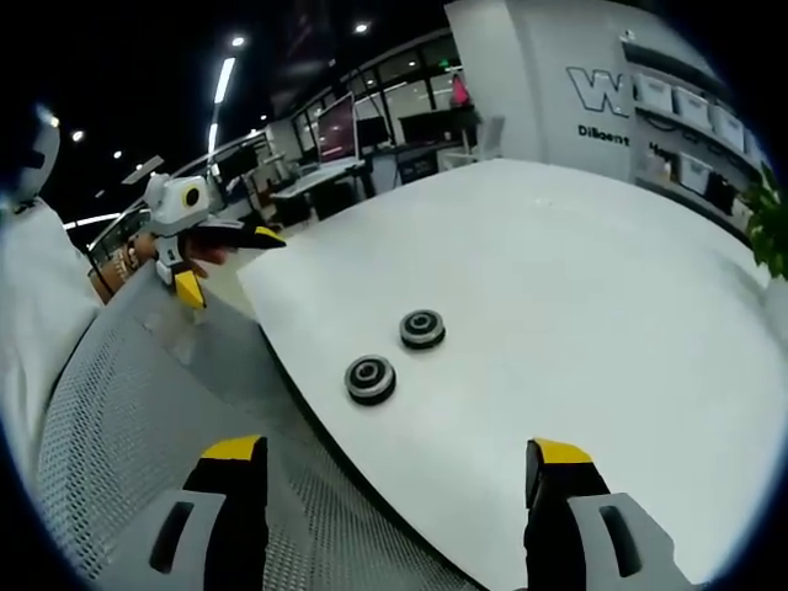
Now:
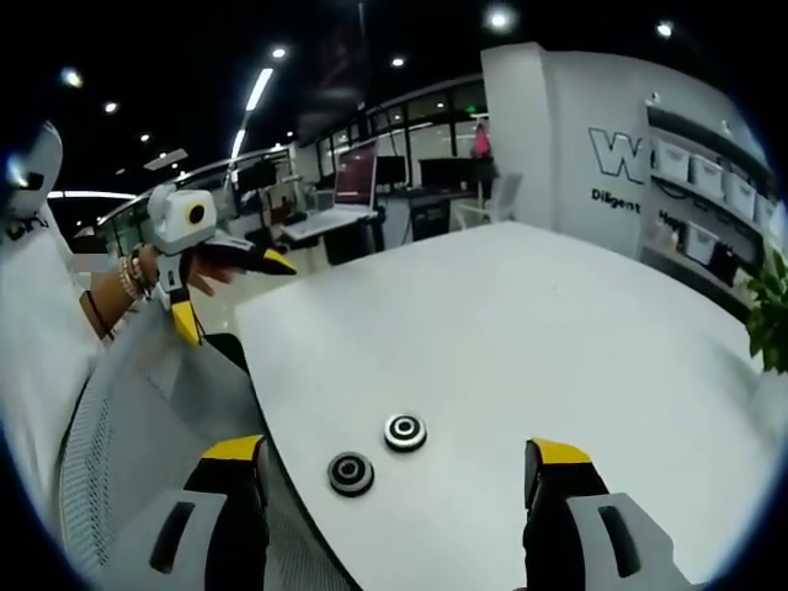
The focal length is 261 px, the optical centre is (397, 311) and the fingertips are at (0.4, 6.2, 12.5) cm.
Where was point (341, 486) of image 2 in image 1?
[360, 392]
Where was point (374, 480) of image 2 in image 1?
[395, 380]
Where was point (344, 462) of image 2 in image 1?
[361, 365]
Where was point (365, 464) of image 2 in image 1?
[384, 364]
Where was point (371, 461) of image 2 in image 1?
[389, 360]
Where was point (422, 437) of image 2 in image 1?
[440, 332]
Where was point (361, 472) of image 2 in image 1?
[381, 373]
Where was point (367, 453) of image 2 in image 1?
[384, 354]
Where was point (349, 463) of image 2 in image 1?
[367, 366]
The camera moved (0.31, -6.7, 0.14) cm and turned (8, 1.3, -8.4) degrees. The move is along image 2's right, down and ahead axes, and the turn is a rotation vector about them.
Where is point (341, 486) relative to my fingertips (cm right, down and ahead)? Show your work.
In image 1: (360, 392)
Lens distortion: too large to triangulate
Estimated depth ≈ 19.2 cm
Right of the camera ≈ -5.0 cm
Down from the camera ≈ 15.8 cm
Offset = (right, down, depth) - fingertips = (-5.0, 15.8, 19.2) - (0.4, 6.2, 12.5) = (-5.4, 9.6, 6.7) cm
Between the fingers? no
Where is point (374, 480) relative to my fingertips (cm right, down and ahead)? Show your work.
In image 1: (395, 380)
Lens distortion: too large to triangulate
Estimated depth ≈ 21.0 cm
Right of the camera ≈ -2.2 cm
Down from the camera ≈ 16.1 cm
Offset = (right, down, depth) - fingertips = (-2.2, 16.1, 21.0) - (0.4, 6.2, 12.5) = (-2.6, 9.9, 8.5) cm
Between the fingers? no
